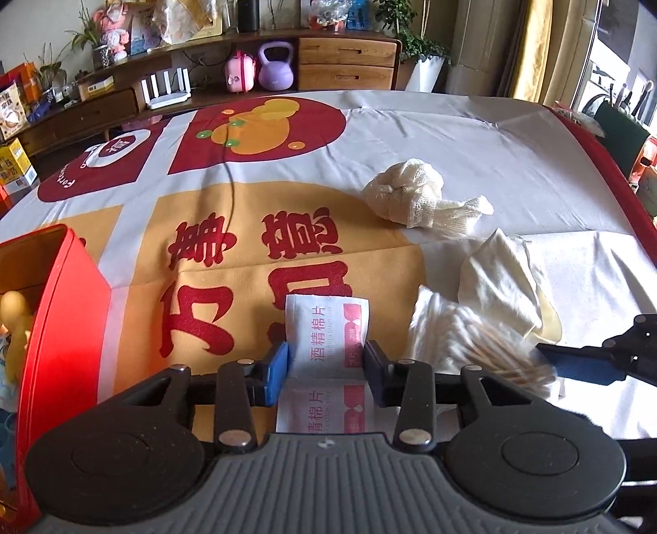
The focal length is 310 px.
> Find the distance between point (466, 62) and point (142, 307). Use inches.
My estimate is 74.6 in.
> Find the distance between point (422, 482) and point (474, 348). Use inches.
My estimate is 4.6 in.
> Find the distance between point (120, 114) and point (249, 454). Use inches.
My estimate is 70.3 in.
